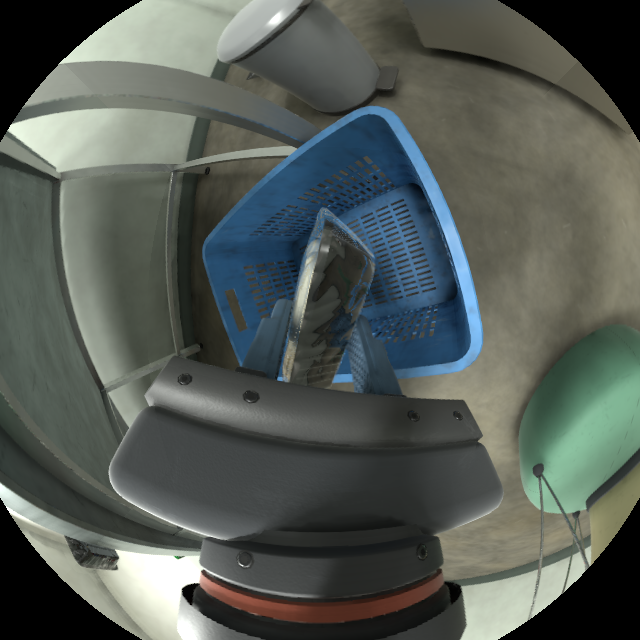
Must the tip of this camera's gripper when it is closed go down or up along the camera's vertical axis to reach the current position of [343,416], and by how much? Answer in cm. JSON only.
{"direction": "down", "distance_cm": 2.8}

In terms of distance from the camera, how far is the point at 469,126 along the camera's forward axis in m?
0.28

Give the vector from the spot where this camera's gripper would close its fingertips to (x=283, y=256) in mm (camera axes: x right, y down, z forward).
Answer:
(-110, -191, 486)

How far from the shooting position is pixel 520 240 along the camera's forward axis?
319 millimetres

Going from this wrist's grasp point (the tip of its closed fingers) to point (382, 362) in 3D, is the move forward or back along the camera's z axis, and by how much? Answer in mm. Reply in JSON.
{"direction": "back", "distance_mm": 47}

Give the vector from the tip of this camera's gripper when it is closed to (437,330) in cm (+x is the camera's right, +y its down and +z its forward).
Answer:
(19.4, 1.8, 17.6)

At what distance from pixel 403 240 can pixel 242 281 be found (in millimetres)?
405

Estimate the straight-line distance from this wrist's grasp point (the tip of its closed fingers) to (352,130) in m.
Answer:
0.26

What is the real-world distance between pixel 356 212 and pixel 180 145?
3.277 feet

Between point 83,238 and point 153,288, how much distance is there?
0.51 m

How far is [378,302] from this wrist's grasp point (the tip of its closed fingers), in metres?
0.45

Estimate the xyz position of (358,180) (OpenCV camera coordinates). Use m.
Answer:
(0.076, -0.275, 0.371)

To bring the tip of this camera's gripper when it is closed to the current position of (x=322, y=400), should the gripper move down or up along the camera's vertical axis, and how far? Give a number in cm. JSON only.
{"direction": "down", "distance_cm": 2.4}

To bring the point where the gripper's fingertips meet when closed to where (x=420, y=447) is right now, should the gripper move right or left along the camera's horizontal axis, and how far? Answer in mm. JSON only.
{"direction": "right", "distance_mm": 29}

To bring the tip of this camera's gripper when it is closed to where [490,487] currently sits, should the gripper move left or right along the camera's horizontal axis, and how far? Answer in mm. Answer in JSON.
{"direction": "right", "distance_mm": 50}

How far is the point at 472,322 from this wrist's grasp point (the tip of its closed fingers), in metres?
0.17

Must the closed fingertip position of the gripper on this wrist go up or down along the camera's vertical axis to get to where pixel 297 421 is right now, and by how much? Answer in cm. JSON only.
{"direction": "down", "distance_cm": 2.7}

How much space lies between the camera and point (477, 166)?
318 millimetres

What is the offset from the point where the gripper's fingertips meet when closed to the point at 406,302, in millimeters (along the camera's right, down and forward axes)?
(216, -43, 368)

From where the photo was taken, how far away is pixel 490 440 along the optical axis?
0.46m
